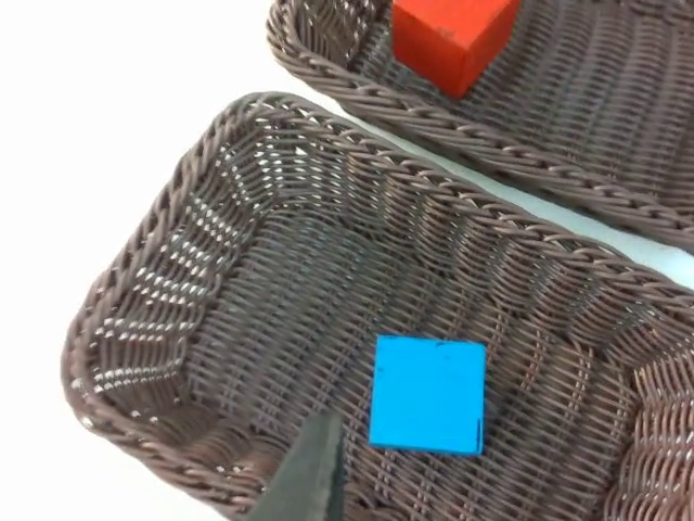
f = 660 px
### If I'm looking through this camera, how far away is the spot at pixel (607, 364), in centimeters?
Looks like 34.9cm.

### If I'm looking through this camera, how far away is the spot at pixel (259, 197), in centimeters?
Looks like 37.1cm.

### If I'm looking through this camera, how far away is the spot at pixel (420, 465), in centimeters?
Looks like 34.0cm.

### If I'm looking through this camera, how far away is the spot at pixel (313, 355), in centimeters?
Looks like 35.6cm.

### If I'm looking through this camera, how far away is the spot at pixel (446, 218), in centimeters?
Looks like 33.6cm.

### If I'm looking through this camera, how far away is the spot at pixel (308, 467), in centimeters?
Looks like 9.3cm.

